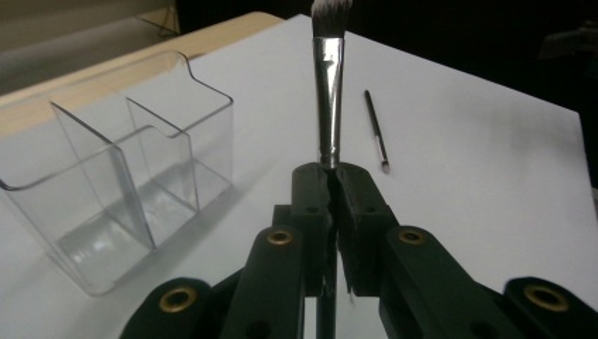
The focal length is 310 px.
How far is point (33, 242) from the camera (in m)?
0.206
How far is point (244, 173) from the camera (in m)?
0.280
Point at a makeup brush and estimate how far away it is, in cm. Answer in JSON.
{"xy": [329, 116], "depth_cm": 9.2}
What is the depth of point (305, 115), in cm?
36.0
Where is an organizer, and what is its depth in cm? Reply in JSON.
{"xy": [117, 141], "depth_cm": 14.5}
